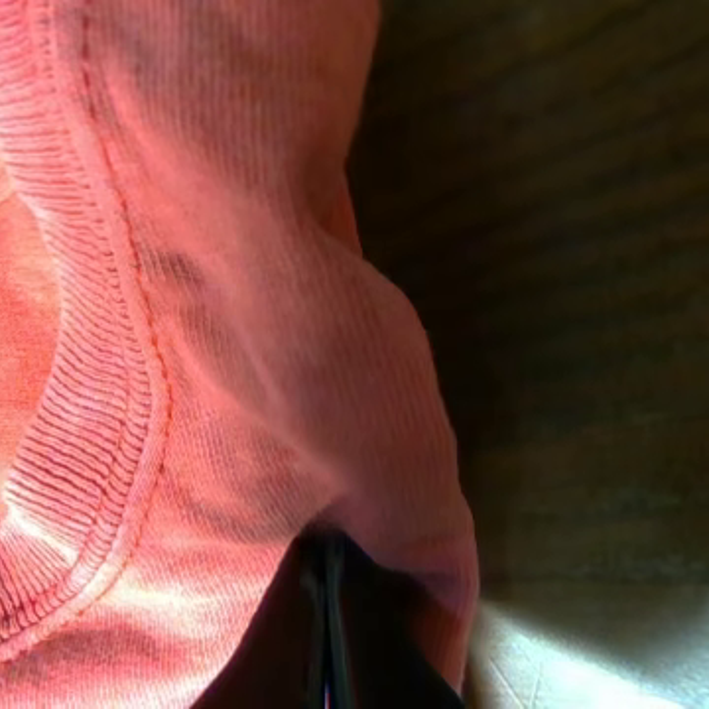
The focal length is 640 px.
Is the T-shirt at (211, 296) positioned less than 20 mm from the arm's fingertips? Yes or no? No.
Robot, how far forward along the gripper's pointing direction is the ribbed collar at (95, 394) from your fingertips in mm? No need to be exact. Approximately 22 mm.
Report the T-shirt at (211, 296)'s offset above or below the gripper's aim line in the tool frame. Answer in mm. Up by 40 mm.
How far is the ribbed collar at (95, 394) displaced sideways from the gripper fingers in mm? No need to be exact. Left by 38 mm.
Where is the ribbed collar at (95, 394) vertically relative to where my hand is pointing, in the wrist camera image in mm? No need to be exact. Up by 20 mm.
